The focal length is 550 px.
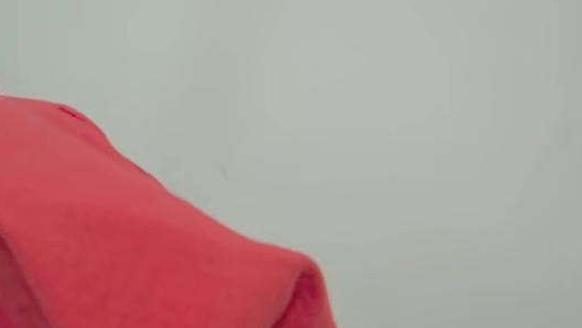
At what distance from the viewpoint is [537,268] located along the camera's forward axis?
579 mm

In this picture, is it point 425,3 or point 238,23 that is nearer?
point 425,3

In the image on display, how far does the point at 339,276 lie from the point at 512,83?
27.3cm

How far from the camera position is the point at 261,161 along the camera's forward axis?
0.69 m

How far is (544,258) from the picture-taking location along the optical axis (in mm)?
575

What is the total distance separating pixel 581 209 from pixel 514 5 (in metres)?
0.19

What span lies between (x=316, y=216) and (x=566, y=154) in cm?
25.8

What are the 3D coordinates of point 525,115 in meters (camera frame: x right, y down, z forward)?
(0.207, -0.039, 0.557)

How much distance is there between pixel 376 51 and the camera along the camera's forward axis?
603mm

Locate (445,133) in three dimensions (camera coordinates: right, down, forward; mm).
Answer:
(147, -26, 592)

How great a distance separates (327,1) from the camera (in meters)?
0.61

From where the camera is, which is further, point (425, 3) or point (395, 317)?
point (395, 317)

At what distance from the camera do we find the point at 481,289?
24.02 inches

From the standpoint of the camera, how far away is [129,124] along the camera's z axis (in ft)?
2.52

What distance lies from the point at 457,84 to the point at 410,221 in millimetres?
145

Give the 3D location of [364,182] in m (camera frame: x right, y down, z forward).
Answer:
(0.078, 0.022, 0.640)

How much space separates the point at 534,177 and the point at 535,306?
133mm

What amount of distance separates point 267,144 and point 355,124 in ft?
0.36

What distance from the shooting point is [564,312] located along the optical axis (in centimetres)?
57.8

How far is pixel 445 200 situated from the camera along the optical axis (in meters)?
0.61
